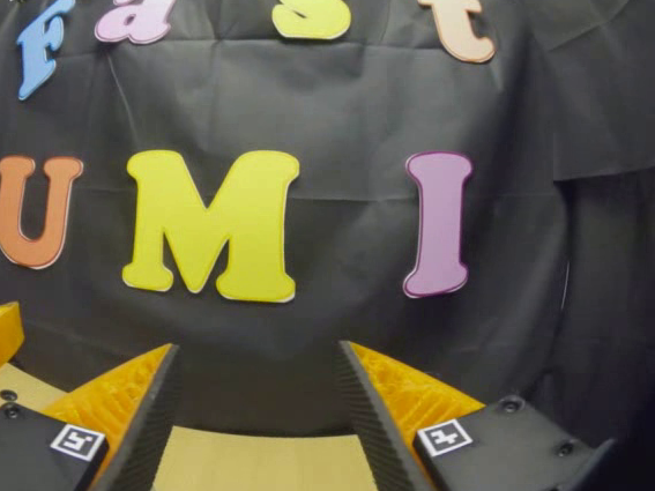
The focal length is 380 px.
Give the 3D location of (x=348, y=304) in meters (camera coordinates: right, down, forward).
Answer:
(0.041, 0.123, 0.698)

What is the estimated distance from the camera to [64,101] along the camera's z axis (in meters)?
0.62

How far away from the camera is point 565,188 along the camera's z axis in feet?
2.43

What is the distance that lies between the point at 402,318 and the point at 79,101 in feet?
2.79

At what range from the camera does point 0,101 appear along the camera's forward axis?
0.60m

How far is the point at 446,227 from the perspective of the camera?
0.70m

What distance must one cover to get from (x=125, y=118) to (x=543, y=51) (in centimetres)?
99.3

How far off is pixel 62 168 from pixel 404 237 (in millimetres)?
719

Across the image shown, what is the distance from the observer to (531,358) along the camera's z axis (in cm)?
76.2

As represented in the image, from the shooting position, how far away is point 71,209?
65.8cm

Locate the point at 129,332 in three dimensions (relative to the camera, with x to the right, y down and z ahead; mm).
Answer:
(-401, 216, 694)

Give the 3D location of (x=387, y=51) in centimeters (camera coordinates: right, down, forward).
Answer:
(14.1, -44.1, 67.6)

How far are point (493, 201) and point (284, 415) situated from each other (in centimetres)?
65.8

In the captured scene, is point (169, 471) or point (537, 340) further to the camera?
point (537, 340)

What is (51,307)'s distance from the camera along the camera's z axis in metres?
0.67

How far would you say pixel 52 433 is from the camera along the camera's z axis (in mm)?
63

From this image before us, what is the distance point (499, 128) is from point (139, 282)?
820 mm

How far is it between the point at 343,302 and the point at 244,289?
0.19 meters

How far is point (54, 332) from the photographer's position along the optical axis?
0.67 meters

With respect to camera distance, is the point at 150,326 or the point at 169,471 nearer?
the point at 169,471
